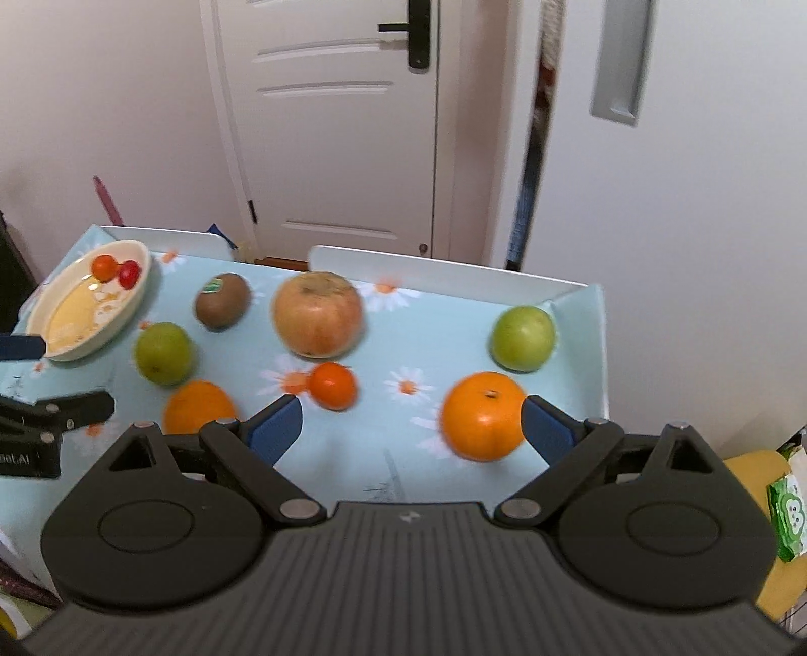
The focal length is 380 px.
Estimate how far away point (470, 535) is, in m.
0.051
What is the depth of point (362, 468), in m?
0.245
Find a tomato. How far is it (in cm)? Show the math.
Pixel: (332, 383)
Opposite edges: (307, 386), (357, 386)
Size in pixels = 357 - 307 = 50 px
True size ≈ 3.6 cm
Depth = focal length * true size / size in pixels = 380 * 3.6 / 50 = 27.4 cm
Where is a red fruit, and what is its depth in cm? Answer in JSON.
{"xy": [130, 269], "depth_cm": 36.3}
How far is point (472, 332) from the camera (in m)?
0.331
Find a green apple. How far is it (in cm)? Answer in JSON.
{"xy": [522, 338], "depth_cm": 27.7}
